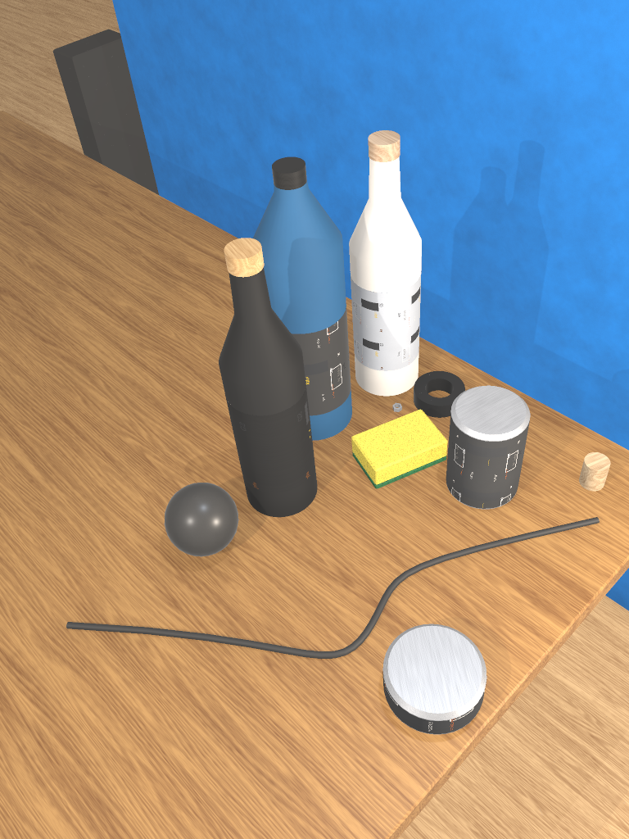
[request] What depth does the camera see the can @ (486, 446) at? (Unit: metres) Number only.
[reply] 0.723
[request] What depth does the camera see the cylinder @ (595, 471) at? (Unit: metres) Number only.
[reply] 0.779
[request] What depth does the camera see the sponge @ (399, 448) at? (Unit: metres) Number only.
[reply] 0.819
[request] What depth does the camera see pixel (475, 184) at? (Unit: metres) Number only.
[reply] 1.201
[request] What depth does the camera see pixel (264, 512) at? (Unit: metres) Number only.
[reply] 0.808
